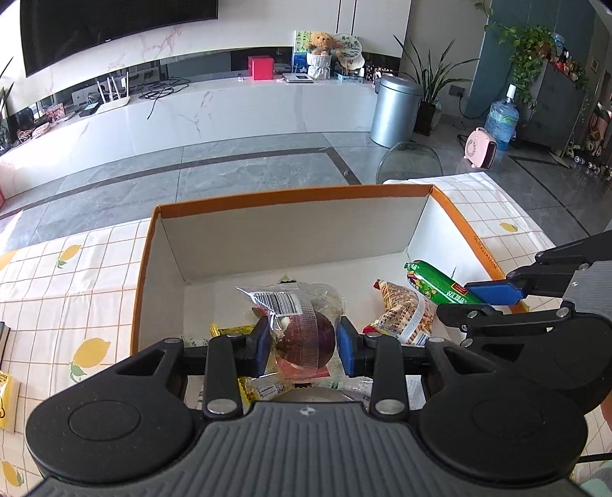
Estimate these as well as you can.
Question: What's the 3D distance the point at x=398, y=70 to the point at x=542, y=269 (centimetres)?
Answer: Approximately 197.0 centimetres

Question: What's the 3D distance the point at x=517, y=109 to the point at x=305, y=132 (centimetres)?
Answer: Approximately 192.7 centimetres

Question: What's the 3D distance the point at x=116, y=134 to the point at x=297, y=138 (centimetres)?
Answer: Approximately 99.8 centimetres

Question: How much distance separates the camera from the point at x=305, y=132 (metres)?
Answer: Approximately 1.543 metres

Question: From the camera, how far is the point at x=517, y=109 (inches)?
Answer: Approximately 68.9 inches

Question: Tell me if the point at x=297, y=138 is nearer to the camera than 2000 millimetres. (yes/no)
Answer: Yes

